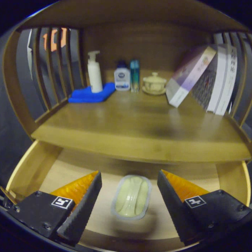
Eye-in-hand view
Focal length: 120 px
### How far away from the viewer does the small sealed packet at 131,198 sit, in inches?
That's 7.0 in.

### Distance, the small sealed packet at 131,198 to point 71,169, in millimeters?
It's about 180 mm.

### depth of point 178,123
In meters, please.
Close to 0.238 m.

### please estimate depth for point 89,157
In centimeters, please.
Estimated at 29.7 cm.

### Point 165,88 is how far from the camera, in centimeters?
Its depth is about 38.0 cm.

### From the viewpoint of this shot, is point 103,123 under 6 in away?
no

